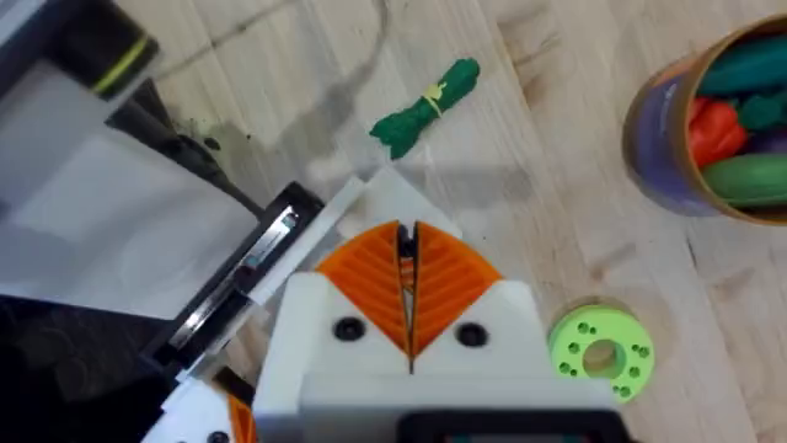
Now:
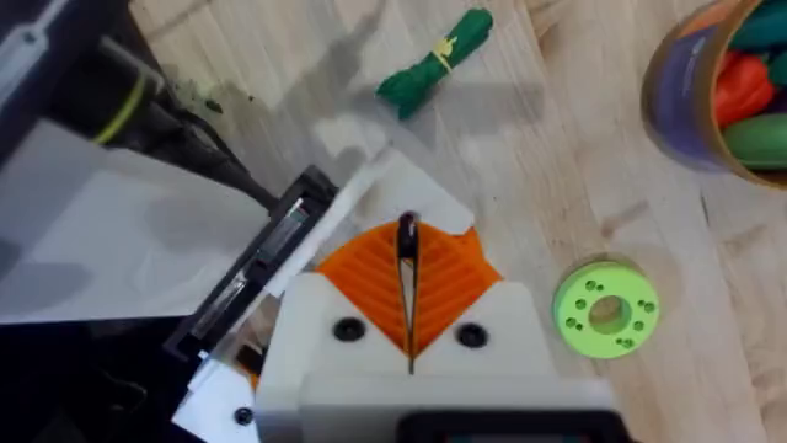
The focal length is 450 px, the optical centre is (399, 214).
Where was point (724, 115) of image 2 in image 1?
[701, 156]
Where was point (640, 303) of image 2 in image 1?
[634, 347]
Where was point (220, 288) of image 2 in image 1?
[207, 291]
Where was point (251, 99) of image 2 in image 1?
[249, 137]
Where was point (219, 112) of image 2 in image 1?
[217, 149]
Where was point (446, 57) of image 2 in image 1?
[437, 100]
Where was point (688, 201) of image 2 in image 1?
[674, 244]
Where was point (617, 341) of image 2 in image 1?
[613, 389]
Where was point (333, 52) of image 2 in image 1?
[330, 96]
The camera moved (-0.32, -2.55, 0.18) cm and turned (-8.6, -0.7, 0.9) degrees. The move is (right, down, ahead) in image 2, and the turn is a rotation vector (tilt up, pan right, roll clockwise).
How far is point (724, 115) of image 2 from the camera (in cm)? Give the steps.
In image 1: (701, 156)
Lens distortion: small
Corrected for the turn = (701, 156) rotated by (8.6, 0.7, -0.9) degrees = (718, 80)
Disparity in y = 80 - 115 = -35 px
Pixels from centre = 80 - 214 = -134 px
Depth = (focal length · move down - pixels from centre · move ahead) / disparity = (450 · (-2.55) - (-134) · 0.18) / (-35) = (-1147.5 - (-24.12)) / (-35) = -1123.38 / (-35) = 32.1 cm
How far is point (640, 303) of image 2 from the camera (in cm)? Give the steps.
In image 1: (634, 347)
Lens distortion: small
Corrected for the turn = (634, 347) rotated by (8.6, 0.7, -0.9) degrees = (635, 273)
Disparity in y = 273 - 303 = -30 px
Pixels from centre = 273 - 214 = 59 px
Depth = (focal length · move down - pixels from centre · move ahead) / disparity = (450 · (-2.55) - 59 · 0.18) / (-30) = (-1147.5 - 10.62) / (-30) = -1158.12 / (-30) = 38.6 cm
